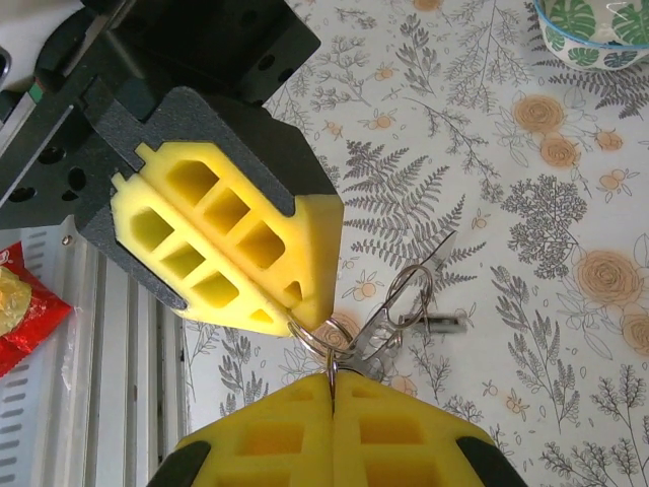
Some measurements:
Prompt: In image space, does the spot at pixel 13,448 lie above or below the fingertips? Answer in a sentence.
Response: In the photo, the spot at pixel 13,448 is below the fingertips.

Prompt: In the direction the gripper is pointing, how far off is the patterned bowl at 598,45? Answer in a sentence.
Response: The along-axis distance from the fingertips to the patterned bowl at 598,45 works out to 0.250 metres.

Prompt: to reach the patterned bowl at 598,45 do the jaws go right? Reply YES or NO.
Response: YES

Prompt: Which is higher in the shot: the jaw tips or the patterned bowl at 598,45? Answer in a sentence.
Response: The patterned bowl at 598,45 is higher in the shot.

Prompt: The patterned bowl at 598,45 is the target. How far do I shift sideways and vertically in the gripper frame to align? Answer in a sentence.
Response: The in-plane displacement from the gripper axis to the patterned bowl at 598,45 amounts to 0.199 metres right and 0.082 metres up.

